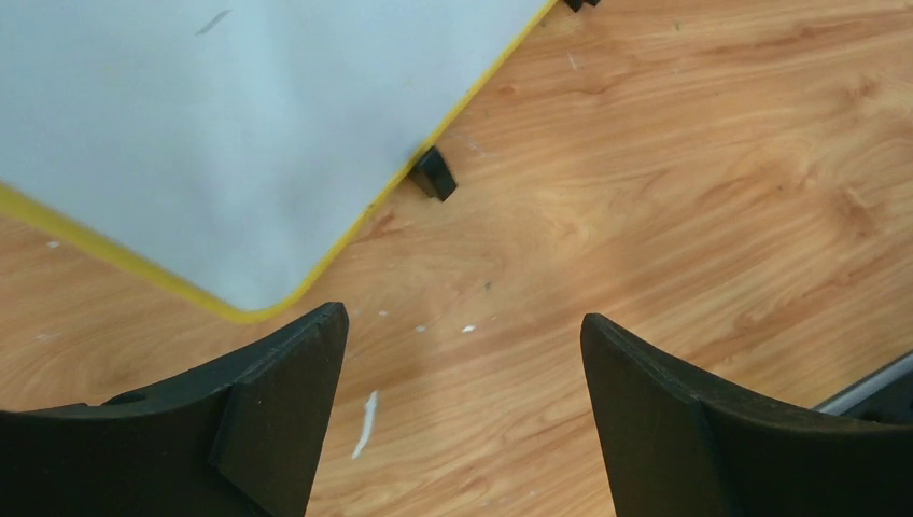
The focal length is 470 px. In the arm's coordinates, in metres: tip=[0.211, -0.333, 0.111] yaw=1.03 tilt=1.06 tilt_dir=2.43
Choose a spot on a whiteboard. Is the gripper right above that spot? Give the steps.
Whiteboard: at (213, 123)
Spot straight below the gripper: (407, 327)
Gap right in the image ≈ -0.079 m
Gap up in the image ≈ 0.058 m
Image right, in the arm's axes = (cos(yaw), sin(yaw)) = (cos(1.03), sin(1.03)) = (0.515, 0.857)
Image up, in the arm's axes = (-sin(yaw), cos(yaw)) = (-0.857, 0.515)
Move = gap right × image right + gap up × image up = -0.079 × (0.515, 0.857) + 0.058 × (-0.857, 0.515) = (-0.090, -0.038) m
New position = tip + move = (0.211, -0.333) + (-0.090, -0.038) = (0.121, -0.371) m
Length of the move = √((-0.090)² + (-0.038)²) = 0.098 m
Lined up (within 0.02 m)? 0.098 ≥ 0.02, so no
